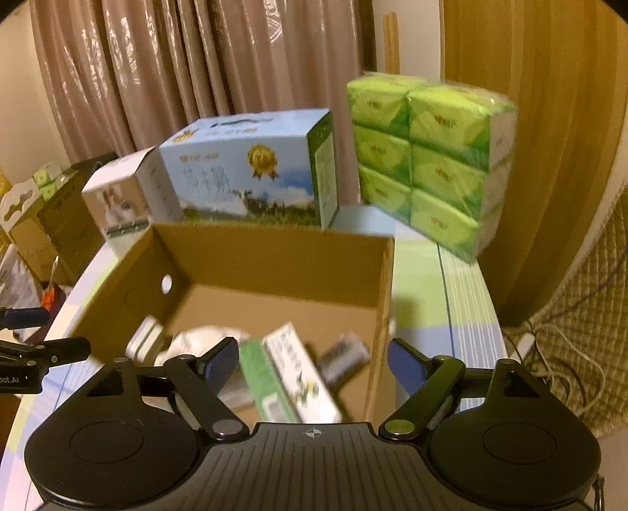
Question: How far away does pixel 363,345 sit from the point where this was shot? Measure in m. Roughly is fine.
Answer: The camera is separated from pixel 363,345 by 0.33 m.

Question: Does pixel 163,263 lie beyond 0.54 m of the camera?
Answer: no

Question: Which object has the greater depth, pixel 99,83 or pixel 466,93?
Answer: Comparing how far pixel 99,83 and pixel 466,93 are from the camera, the farther is pixel 99,83.

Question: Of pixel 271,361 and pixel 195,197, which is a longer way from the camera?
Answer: Looking at pixel 271,361 and pixel 195,197, the one further back is pixel 195,197.

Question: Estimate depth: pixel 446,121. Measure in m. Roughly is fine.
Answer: The z-distance from the camera to pixel 446,121 is 0.31 m.

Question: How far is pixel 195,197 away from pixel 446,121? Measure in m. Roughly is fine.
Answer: The segment joining pixel 195,197 and pixel 446,121 has a length of 0.42 m.

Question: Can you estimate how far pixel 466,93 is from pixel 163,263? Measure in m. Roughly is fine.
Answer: The direct distance between pixel 163,263 and pixel 466,93 works out to 0.49 m.

